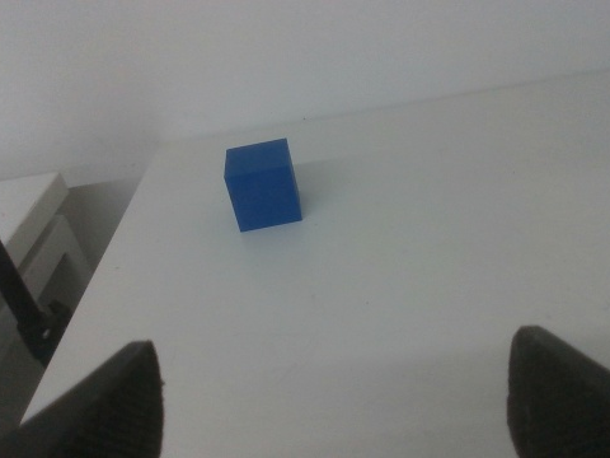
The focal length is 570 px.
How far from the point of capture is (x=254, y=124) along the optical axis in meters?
0.63

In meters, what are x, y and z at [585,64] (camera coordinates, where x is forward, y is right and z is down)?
(0.581, 0.287, -0.169)

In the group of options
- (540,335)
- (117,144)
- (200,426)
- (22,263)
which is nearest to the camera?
(540,335)

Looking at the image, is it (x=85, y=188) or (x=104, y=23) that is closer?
(x=104, y=23)

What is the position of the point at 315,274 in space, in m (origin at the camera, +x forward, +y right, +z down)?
(0.391, 0.007, 0.031)

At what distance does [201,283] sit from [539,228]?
236mm

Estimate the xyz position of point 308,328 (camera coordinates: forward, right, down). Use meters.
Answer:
(0.346, 0.002, 0.060)

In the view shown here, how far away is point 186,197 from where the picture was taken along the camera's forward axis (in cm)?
53.0

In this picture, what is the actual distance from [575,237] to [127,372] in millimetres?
337

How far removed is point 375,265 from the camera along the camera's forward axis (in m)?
0.39

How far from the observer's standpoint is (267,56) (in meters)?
0.59

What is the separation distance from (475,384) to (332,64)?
398 mm

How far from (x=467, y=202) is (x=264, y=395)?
216 millimetres

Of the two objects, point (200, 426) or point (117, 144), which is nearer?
point (200, 426)

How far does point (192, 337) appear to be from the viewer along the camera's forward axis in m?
0.36

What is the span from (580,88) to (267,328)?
41.6cm

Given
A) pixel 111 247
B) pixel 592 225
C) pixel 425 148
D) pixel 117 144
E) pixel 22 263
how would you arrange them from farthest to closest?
pixel 117 144, pixel 22 263, pixel 425 148, pixel 111 247, pixel 592 225

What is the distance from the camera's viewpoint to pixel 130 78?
608mm

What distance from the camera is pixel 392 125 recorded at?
57.8 cm

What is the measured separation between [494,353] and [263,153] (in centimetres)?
23.5

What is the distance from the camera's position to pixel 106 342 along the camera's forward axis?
1.216 ft

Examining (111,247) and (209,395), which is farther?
(111,247)

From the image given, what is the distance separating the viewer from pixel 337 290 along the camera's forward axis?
371 mm
